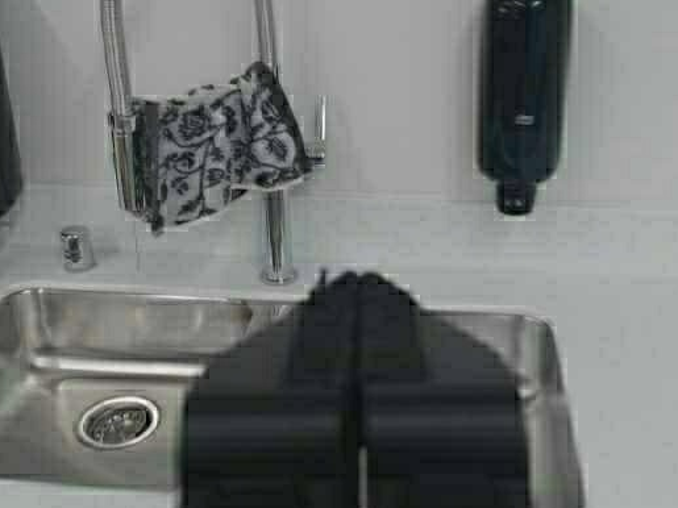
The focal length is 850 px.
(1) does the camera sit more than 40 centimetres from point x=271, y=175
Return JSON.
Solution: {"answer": true}
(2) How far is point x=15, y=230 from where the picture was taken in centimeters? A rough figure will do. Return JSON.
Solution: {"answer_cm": 127}
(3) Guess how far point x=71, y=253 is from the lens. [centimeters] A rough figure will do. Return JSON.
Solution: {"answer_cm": 120}
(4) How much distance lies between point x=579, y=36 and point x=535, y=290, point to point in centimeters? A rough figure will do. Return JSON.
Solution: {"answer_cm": 34}
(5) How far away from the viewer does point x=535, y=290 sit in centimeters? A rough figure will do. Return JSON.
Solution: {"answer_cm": 114}
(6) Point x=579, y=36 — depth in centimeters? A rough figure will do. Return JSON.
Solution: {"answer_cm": 105}
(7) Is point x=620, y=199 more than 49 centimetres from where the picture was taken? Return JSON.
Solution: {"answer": true}
